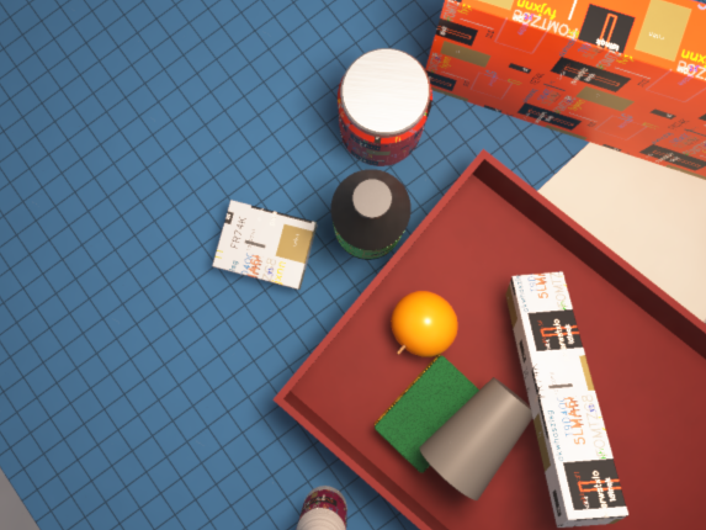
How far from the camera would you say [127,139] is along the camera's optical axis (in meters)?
0.75

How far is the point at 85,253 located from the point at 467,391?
0.41 m

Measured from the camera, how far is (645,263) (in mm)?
741

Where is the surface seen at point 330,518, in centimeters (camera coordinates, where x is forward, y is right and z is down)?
(62.6, -2.0, 21.5)

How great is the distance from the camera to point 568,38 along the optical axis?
0.54 metres

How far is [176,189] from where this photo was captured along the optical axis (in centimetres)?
75.0

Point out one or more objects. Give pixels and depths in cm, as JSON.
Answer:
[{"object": "box", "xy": [265, 244], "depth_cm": 71.7}, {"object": "cup", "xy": [478, 438], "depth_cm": 63.8}]

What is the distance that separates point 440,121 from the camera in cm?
75.4

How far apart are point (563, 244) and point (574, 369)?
6.18 inches

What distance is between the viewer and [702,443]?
2.388 ft

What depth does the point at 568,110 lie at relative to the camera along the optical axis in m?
0.68

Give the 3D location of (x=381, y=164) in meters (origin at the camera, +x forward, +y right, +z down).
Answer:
(0.736, 0.028, -0.102)

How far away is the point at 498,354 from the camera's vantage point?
0.73 meters

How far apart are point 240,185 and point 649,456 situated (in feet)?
1.58

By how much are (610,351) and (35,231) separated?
0.60 meters
